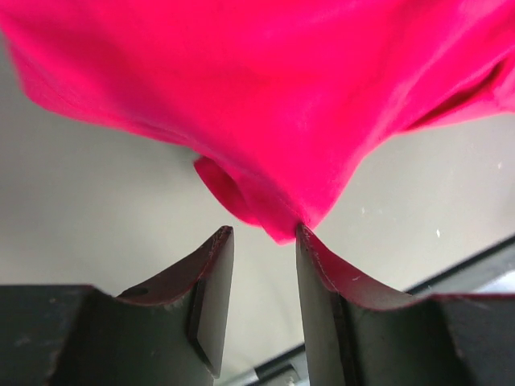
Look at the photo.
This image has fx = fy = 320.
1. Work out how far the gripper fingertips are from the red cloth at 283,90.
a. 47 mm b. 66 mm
b
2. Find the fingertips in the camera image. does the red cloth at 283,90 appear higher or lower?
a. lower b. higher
b
